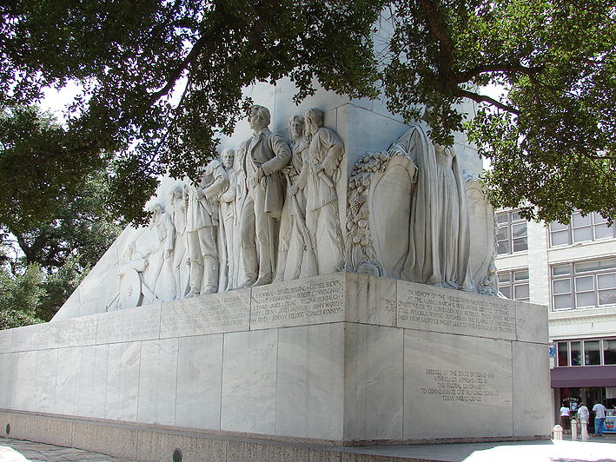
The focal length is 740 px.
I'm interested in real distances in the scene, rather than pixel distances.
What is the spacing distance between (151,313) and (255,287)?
10.7 ft

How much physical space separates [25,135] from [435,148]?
625cm

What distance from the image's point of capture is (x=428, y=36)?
34.5 ft

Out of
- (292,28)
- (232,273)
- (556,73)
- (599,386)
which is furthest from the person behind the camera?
(599,386)

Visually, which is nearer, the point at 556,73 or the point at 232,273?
the point at 556,73

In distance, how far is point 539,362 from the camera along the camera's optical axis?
12.3 metres

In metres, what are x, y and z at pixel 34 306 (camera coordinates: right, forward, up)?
(-9.33, 25.12, -2.56)

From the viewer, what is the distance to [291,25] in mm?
9272

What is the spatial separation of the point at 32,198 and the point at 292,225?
13.4 ft

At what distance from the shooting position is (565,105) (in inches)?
435

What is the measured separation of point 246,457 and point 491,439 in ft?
12.5

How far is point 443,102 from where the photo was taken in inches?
402

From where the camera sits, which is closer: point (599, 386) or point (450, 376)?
point (450, 376)

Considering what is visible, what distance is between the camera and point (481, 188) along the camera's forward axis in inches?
506

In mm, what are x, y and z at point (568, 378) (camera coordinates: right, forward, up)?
(11538, 32926, -6520)

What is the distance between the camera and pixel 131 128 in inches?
405

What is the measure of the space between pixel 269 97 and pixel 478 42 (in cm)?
419

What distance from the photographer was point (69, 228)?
30257 mm

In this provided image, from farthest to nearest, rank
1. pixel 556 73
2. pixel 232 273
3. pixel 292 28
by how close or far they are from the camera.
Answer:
1. pixel 232 273
2. pixel 556 73
3. pixel 292 28

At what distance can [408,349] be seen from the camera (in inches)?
405

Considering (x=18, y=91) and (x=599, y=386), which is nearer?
(x=18, y=91)

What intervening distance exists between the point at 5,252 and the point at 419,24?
24273 mm

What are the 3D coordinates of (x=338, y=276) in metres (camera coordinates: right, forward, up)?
(0.41, 9.92, -0.61)
